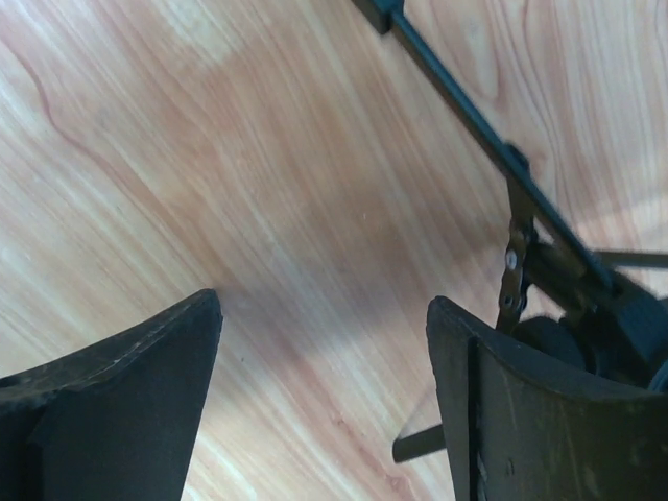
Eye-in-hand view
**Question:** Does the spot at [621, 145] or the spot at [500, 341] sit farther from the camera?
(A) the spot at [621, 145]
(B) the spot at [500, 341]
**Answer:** (A)

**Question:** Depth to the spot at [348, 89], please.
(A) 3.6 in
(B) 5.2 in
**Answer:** (B)

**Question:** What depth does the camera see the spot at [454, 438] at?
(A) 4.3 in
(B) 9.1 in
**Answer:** (A)

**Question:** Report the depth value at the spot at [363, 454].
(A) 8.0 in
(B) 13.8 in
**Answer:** (A)

